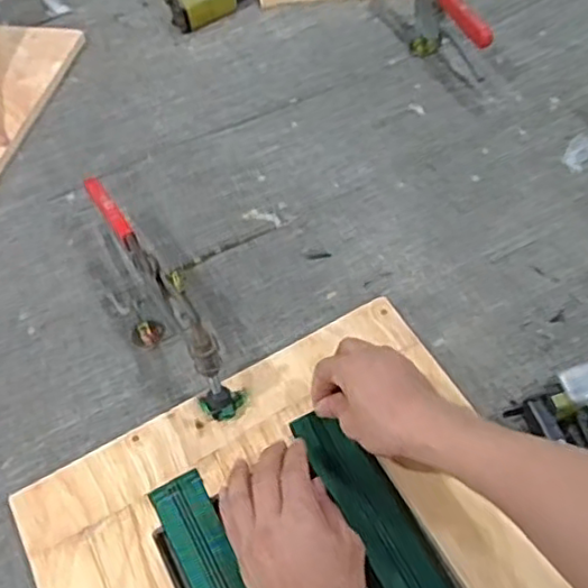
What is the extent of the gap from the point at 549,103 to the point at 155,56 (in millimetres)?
539

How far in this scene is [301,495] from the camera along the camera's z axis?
54.7 cm

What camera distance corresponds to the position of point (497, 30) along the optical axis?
1.02 meters

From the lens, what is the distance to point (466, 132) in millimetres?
888

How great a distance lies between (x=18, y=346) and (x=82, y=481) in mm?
190

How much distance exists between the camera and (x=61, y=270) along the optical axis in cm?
82.1

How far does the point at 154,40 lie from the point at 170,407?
1.992ft

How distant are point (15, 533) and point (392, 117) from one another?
644 mm

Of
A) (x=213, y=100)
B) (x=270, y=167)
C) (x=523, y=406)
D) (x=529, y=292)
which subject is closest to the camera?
(x=523, y=406)

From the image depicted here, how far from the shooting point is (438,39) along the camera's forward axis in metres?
0.99

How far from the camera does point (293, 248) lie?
80.4cm

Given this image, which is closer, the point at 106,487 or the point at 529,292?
the point at 106,487

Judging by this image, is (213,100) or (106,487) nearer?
(106,487)

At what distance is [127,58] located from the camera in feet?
3.42

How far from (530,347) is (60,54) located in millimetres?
751

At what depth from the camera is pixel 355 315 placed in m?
0.72

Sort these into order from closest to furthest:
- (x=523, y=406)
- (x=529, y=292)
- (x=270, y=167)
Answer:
(x=523, y=406)
(x=529, y=292)
(x=270, y=167)

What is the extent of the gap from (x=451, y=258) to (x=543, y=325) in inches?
4.78

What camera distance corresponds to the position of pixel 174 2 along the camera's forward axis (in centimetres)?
105.7

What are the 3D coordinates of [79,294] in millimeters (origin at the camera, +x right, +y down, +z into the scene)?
(-235, 3, 797)

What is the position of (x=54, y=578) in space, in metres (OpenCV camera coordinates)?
(-0.199, 0.238, 0.591)

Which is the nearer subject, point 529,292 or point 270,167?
point 529,292

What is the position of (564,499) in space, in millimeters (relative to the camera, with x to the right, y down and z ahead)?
(174, 133, 450)
